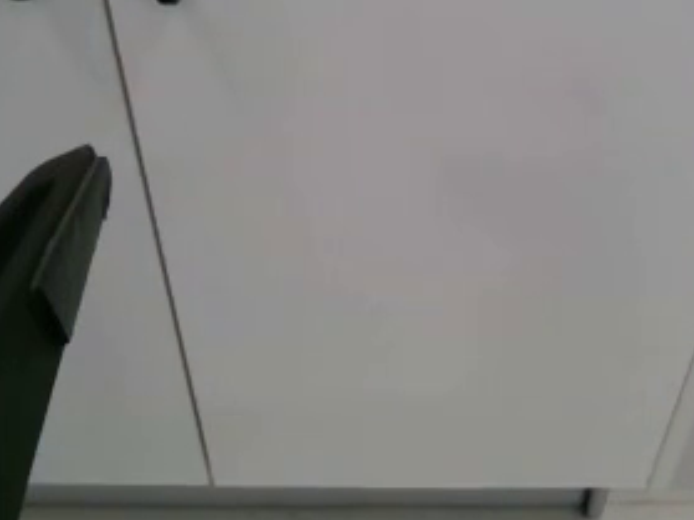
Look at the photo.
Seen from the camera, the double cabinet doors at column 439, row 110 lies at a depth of 48 cm.
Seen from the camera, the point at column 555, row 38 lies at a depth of 45 cm.
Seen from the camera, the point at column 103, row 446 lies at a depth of 71 cm.
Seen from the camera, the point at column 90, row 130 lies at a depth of 49 cm.
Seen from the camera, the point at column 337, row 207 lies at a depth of 53 cm.
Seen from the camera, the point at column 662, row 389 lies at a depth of 64 cm.
